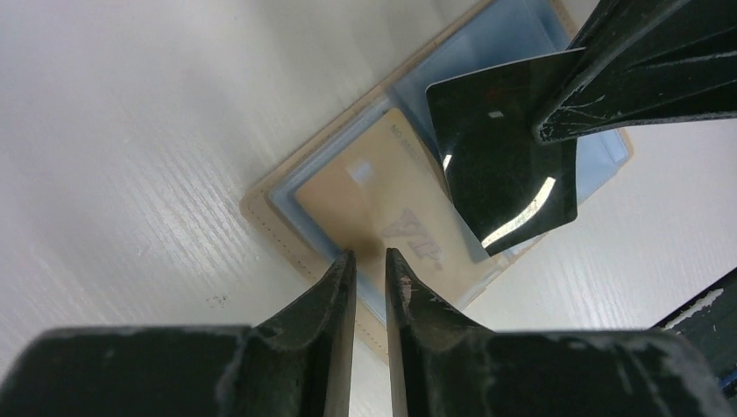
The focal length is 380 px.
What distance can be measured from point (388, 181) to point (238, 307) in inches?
3.13

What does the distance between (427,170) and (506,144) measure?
32 millimetres

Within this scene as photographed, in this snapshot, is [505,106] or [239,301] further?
[239,301]

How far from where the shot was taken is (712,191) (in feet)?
0.67

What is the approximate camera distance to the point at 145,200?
5.52 inches

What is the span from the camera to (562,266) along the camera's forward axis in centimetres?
18.8

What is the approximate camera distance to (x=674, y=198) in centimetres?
19.7

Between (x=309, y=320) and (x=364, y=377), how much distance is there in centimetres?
10.7

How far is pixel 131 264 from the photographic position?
143 millimetres

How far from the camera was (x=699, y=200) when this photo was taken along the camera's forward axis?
20.2cm

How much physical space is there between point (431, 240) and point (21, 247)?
0.15 metres

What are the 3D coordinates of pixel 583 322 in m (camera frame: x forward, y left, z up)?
(0.198, -0.114, -0.061)

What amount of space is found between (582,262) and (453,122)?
112mm

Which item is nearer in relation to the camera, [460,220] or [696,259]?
[460,220]

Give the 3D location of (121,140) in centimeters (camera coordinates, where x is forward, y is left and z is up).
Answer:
(13.5, 8.8, 2.4)

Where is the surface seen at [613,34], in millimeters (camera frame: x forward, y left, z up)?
(104, -69, 49)

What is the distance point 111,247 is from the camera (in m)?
0.14

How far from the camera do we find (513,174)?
15.1cm

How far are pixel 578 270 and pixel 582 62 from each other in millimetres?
116

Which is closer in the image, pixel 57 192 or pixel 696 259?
pixel 57 192

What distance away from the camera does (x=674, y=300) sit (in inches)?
8.29
